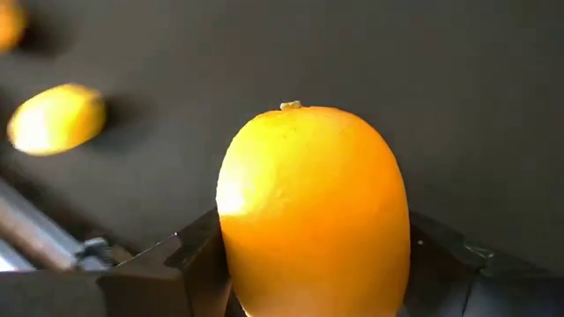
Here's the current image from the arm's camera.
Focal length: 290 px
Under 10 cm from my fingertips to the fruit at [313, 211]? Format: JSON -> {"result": true}
